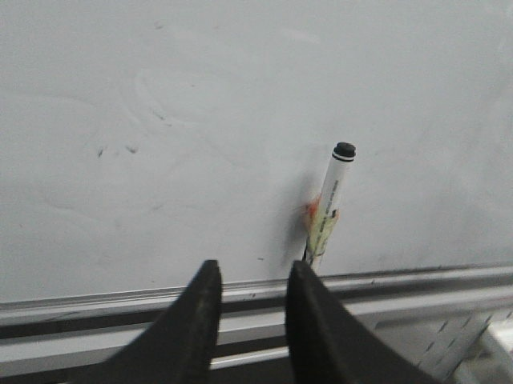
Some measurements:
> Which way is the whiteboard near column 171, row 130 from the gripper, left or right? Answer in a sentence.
With respect to the fingers, the whiteboard near column 171, row 130 is located on the left.
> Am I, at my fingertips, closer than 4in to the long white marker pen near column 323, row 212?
No
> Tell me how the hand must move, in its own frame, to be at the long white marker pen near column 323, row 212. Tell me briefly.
Move 2.0in right, 2.1in down and 6.3in forward.
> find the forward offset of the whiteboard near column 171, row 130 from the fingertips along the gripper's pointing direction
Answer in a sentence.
Along the gripper's pointing direction, the whiteboard near column 171, row 130 lies ahead of the fingertips by 5.4in.
